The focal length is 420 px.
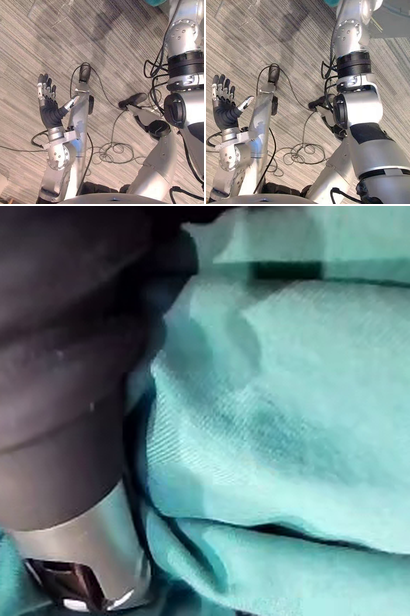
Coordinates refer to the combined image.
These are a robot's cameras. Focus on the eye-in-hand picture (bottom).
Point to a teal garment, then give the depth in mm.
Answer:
(336, 426), 70 mm

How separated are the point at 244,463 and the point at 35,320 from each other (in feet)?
0.133

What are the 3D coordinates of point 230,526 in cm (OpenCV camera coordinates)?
(0.5, 2.2, 8.2)

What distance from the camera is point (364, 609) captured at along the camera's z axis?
81 mm

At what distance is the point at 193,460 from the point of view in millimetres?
76

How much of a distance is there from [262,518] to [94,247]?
0.053m

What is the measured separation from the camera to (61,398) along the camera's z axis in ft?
0.214

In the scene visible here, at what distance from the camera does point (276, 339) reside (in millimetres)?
70

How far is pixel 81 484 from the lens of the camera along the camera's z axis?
0.243ft

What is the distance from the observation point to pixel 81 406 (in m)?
0.067

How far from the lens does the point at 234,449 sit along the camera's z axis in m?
0.073

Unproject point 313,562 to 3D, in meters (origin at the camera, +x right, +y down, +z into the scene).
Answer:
(0.019, 0.027, 0.081)

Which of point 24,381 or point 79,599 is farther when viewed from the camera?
point 79,599

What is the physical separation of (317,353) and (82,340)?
0.116 feet

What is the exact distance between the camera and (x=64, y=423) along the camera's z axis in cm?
6.7
